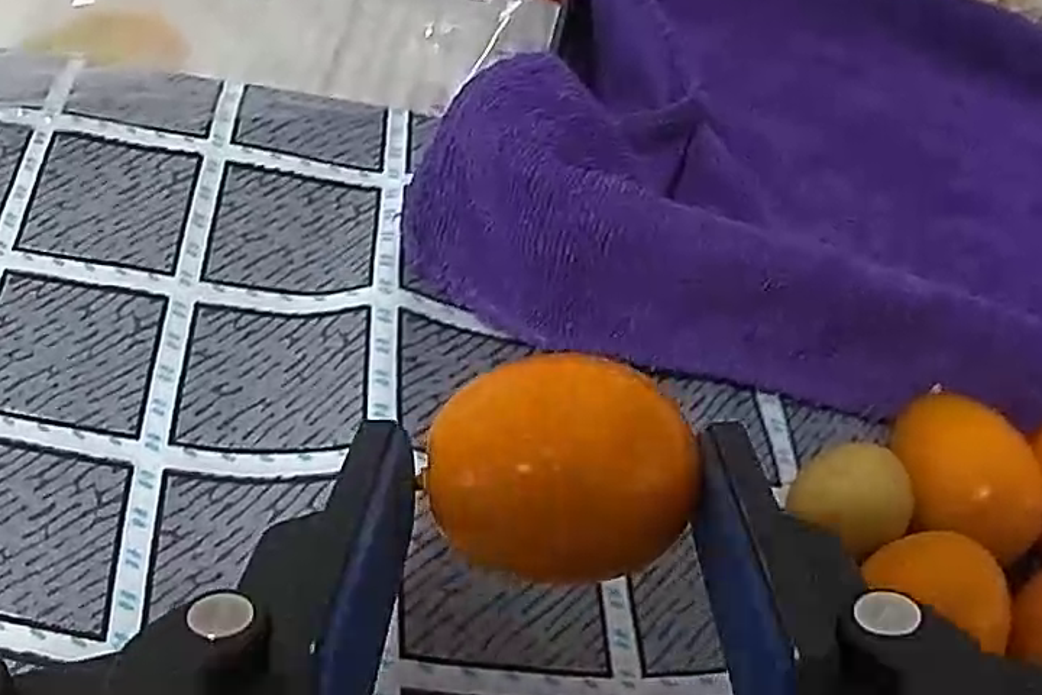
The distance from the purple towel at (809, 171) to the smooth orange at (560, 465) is 0.172 meters.
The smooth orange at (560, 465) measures 0.034 meters across.
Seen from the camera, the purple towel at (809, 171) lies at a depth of 0.253 meters.
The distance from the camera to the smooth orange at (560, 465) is 0.103 meters.
